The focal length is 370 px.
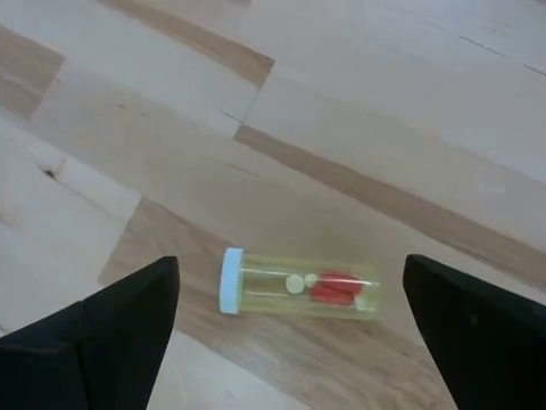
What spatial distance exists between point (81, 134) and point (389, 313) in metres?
0.17

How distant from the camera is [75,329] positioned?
6.2 centimetres

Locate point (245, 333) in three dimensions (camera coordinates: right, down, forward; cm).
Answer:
(-1.3, 5.7, 16.4)

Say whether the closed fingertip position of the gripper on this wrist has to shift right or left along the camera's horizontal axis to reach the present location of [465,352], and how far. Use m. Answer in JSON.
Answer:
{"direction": "right", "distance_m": 0.035}

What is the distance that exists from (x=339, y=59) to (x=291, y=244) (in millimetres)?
91

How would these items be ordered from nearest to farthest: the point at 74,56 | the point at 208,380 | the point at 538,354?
the point at 538,354 → the point at 208,380 → the point at 74,56

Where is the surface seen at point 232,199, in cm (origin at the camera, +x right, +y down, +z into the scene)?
(-1.9, -0.2, 17.3)

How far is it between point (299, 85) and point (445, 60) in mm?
69

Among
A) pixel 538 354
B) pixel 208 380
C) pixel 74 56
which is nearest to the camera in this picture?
pixel 538 354

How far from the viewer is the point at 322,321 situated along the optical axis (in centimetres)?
16.2

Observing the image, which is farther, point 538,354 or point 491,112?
point 491,112

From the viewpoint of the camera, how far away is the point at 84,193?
179mm

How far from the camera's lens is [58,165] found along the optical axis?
182 millimetres

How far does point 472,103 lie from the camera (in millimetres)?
170

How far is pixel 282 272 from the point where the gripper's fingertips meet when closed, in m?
0.06

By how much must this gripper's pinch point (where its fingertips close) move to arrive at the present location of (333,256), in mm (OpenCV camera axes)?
(20, 3, 56)

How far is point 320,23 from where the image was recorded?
18.2 centimetres

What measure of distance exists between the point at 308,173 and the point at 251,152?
1.13 inches

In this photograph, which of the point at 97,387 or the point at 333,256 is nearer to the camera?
the point at 97,387

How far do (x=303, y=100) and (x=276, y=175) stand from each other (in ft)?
0.13

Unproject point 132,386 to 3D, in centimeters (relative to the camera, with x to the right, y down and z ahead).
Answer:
(-3.0, 3.8, 7.6)

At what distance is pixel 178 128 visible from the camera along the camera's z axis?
180mm

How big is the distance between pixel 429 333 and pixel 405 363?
7.4cm

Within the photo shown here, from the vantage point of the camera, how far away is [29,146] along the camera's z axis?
18.4 centimetres

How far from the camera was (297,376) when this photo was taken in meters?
0.16

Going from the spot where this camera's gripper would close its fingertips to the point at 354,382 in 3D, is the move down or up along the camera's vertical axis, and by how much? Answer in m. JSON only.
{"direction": "down", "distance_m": 0.056}
